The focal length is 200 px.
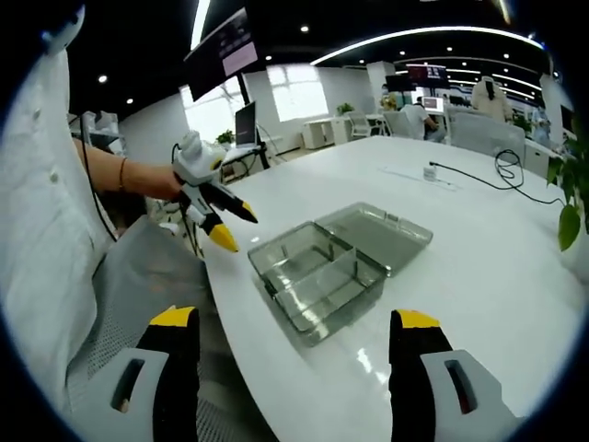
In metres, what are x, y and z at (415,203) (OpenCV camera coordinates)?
(0.268, -0.047, 0.373)

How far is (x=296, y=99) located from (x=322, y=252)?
5599 millimetres

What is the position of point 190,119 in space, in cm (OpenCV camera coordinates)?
(-260.4, -261.3, 378.4)

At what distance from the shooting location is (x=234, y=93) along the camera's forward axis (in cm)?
396.2

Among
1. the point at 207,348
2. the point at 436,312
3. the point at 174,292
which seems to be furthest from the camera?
the point at 174,292

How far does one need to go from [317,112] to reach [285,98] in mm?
1057

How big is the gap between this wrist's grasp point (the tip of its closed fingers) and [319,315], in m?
0.107

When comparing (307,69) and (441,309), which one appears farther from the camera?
(307,69)

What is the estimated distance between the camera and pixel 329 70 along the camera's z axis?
180.12 inches

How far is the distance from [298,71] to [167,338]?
6.167 metres

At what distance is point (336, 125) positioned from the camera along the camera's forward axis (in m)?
3.689

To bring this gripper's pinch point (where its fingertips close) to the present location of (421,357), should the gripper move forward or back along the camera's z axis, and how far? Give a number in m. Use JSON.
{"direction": "back", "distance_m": 0.054}

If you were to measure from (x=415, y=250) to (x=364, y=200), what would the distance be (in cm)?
22.7

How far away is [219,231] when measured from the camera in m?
0.260

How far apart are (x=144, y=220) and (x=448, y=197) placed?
654mm

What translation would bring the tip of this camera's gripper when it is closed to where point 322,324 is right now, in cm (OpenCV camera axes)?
(2.2, 3.2, 4.0)

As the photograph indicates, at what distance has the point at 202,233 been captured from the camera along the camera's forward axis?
48.5 cm

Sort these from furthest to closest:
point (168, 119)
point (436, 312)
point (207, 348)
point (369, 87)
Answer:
point (369, 87), point (168, 119), point (207, 348), point (436, 312)

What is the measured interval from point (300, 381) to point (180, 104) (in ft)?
17.849

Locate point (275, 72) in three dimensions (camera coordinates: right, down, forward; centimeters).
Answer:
(-54.3, -419.5, 412.5)

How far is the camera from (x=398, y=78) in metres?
2.465

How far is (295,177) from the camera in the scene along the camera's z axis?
0.693 metres

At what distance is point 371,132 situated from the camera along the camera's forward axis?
3.132 meters

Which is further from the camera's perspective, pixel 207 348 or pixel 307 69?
pixel 307 69

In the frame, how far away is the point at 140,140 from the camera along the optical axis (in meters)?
3.347

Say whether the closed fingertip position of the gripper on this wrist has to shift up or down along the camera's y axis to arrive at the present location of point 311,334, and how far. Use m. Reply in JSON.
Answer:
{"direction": "down", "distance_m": 0.043}

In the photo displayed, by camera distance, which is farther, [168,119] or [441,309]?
[168,119]
